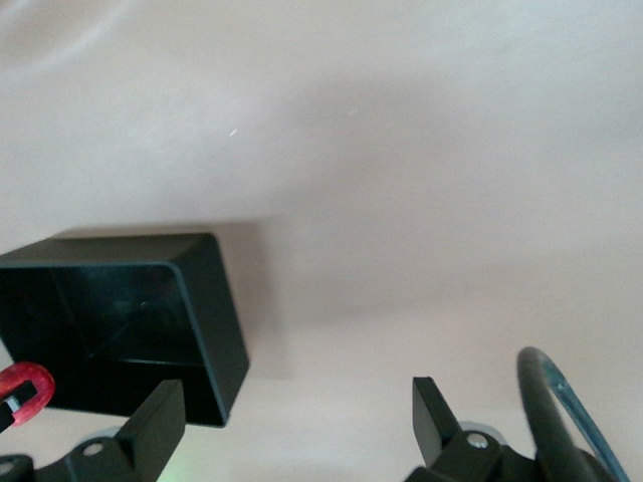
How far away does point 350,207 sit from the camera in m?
0.446

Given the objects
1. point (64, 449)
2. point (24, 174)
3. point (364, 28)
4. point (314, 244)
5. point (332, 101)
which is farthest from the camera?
point (64, 449)

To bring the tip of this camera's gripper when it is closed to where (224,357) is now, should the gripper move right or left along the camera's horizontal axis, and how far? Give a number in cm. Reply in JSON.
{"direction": "left", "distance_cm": 11.6}

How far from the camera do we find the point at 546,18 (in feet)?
1.084

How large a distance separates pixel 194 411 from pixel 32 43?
1.620 feet

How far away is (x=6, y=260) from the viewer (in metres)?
0.464

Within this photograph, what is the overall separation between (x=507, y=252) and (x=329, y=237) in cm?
20.0

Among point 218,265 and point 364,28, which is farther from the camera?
point 218,265

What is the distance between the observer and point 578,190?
37.8cm

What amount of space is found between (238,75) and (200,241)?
198 millimetres

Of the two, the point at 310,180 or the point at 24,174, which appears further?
the point at 24,174

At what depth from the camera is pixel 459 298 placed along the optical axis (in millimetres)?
458

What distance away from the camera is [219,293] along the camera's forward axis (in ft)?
1.628

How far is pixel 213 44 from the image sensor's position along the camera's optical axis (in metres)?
0.410

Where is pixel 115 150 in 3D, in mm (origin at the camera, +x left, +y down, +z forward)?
(268, -118, 494)

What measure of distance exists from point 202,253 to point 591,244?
425 millimetres

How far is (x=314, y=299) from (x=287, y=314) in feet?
0.162

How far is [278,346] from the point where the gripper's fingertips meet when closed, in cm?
41.0

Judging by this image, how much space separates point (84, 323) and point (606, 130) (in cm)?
70.2

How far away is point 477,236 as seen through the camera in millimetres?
423

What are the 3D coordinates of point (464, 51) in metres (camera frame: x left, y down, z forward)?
(-0.130, -0.176, 0.355)

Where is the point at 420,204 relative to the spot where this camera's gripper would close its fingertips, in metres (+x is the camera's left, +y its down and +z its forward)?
(-0.116, -0.102, 0.261)

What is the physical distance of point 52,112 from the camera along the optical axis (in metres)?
0.494

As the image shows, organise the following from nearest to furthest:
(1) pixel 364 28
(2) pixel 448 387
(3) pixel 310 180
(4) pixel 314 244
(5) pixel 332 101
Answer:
(1) pixel 364 28, (5) pixel 332 101, (3) pixel 310 180, (4) pixel 314 244, (2) pixel 448 387

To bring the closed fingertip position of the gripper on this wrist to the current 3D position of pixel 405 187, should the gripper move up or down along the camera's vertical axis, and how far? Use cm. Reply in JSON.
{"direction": "up", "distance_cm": 12.0}

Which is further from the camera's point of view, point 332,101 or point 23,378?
point 23,378

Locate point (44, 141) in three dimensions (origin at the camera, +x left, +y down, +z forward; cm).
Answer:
(37.4, -13.6, 51.5)
